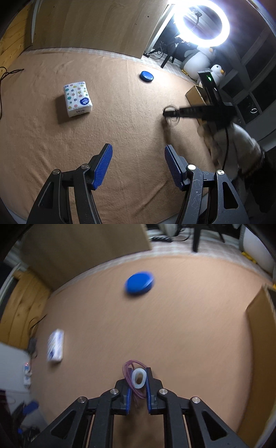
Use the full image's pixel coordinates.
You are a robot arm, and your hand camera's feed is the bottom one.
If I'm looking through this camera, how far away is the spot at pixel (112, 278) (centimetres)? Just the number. 21.4
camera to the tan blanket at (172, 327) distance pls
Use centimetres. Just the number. 13.6
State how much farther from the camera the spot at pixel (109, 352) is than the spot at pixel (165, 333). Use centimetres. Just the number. 2.4
